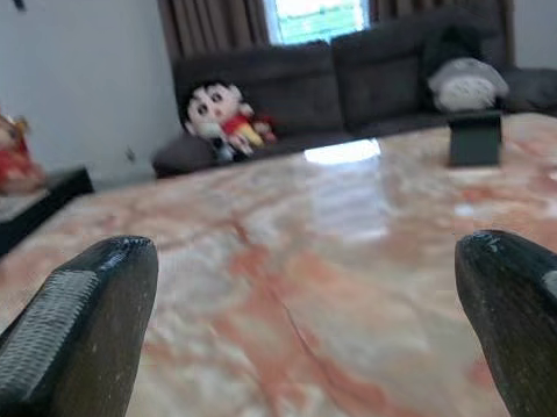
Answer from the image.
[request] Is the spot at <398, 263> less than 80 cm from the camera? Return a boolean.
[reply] True
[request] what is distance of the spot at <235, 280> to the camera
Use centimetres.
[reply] 46.5
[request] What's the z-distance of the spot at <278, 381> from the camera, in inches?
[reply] 12.5
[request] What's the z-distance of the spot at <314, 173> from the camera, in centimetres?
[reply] 75.6
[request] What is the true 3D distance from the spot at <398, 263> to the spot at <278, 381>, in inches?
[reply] 7.0
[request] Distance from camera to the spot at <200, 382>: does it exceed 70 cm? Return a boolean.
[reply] False
